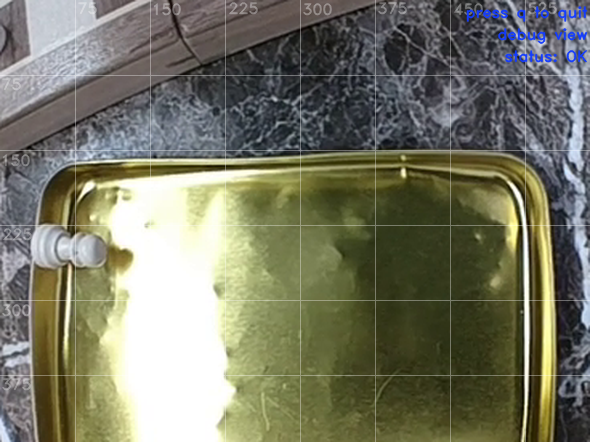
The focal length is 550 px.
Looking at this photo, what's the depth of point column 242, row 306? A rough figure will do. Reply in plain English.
From the lens, point column 242, row 306 is about 181mm away.
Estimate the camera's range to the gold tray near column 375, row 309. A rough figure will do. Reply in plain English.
The camera sees the gold tray near column 375, row 309 at a depth of 173mm.
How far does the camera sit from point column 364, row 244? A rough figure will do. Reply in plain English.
Measured from the camera, point column 364, row 244 is 176mm away.
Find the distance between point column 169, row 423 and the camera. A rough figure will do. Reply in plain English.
Point column 169, row 423 appears at a camera distance of 180mm.
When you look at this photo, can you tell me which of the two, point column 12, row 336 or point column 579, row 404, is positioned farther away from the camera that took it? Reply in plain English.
Of point column 12, row 336 and point column 579, row 404, the one farther from the camera is point column 12, row 336.
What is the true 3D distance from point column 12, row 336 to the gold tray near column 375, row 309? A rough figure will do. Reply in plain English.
The distance of point column 12, row 336 from the gold tray near column 375, row 309 is about 143mm.
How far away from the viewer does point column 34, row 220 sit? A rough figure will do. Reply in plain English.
The camera depth at point column 34, row 220 is 203mm.
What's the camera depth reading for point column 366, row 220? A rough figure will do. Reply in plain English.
Looking through the camera, point column 366, row 220 is about 177mm away.
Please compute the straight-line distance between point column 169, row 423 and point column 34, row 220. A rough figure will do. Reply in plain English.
Point column 169, row 423 and point column 34, row 220 sit about 95mm from each other.
